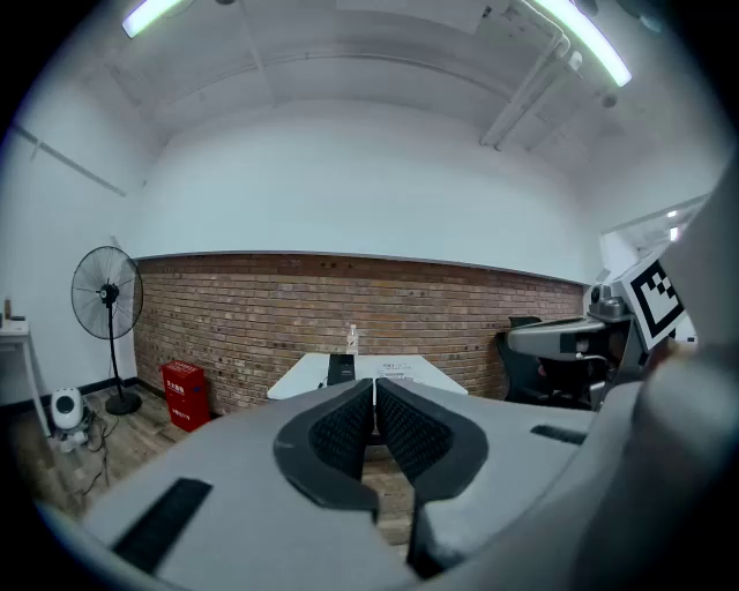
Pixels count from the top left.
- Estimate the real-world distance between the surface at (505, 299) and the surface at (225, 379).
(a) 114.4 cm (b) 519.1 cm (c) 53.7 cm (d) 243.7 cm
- (d)
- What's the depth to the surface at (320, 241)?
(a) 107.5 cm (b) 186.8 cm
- (a)
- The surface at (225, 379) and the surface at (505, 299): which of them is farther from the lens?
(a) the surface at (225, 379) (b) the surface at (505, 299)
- (b)
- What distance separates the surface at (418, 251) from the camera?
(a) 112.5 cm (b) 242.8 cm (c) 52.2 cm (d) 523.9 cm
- (a)
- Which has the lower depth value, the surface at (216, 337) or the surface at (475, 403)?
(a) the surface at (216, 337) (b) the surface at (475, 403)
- (b)
